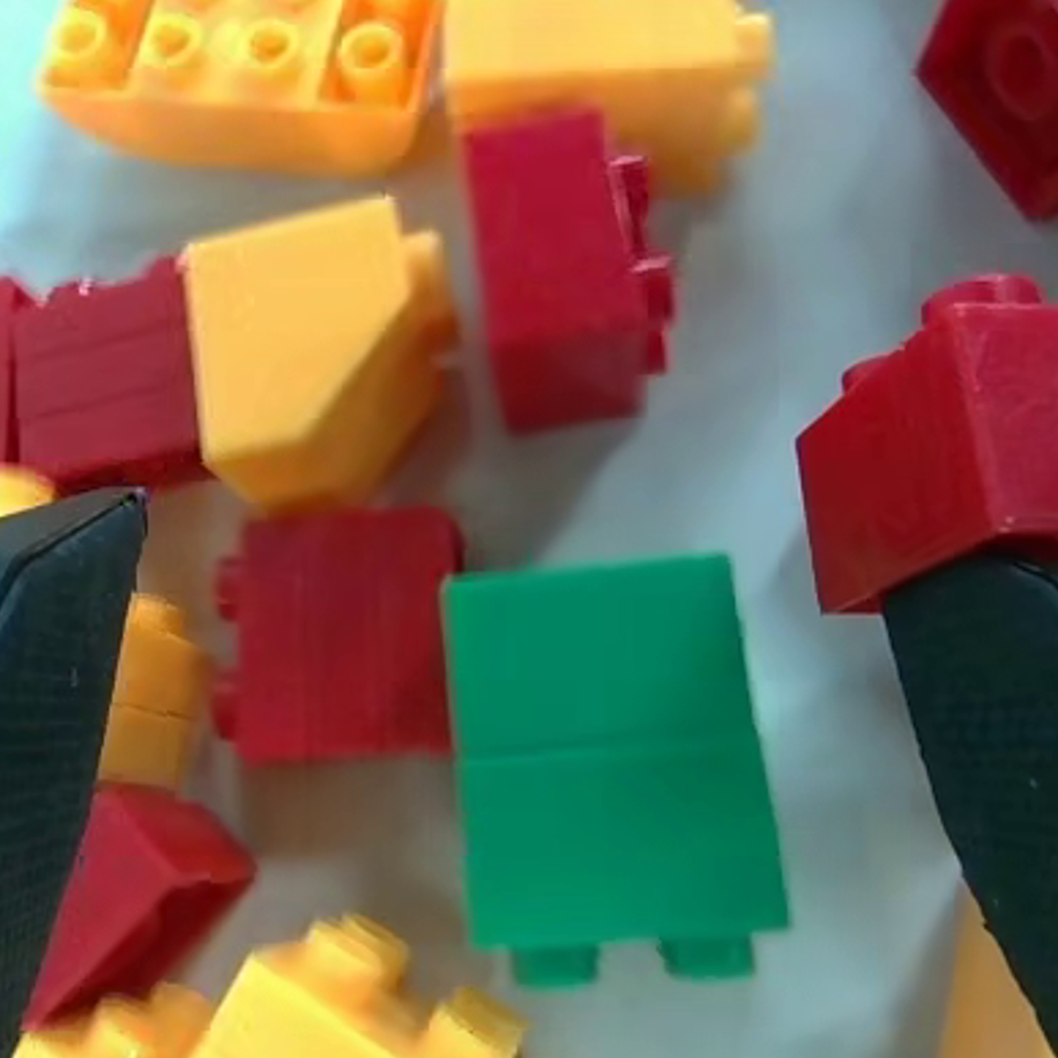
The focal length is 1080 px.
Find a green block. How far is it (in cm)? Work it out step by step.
Pixel: (605, 753)
Edge pixels: (599, 565), (630, 938)
Span in pixels = sqrt((630 - 599)**2 + (938 - 565)**2) = 374 px
Actual span ~ 3.5 cm
Distance from the camera = focal length * actual span / span in pixels = 1080 * 3.5 / 374 = 10.1 cm
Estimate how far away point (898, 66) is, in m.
0.16
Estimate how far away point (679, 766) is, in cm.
10.2
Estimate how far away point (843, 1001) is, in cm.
11.8
